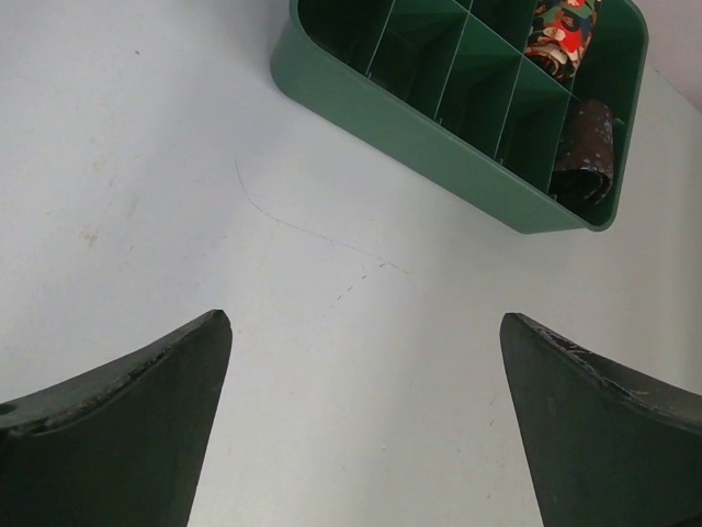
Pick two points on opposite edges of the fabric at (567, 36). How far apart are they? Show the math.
Physical size ≈ 5.0 cm
Edge pixels: (532, 27), (589, 43)
Size in pixels = √((589 - 532)² + (43 - 27)²) = 59 px
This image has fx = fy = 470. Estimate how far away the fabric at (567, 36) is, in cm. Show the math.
Depth = focal length · physical size / size in pixels = 470 · 5.0 / 59 = 39.8 cm
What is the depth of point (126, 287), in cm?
29.9
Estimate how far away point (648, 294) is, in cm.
54.3
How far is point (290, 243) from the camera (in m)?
0.35
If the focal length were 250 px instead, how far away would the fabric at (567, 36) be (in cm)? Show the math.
Depth = focal length · physical size / size in pixels = 250 · 5.0 / 59 = 21.2 cm
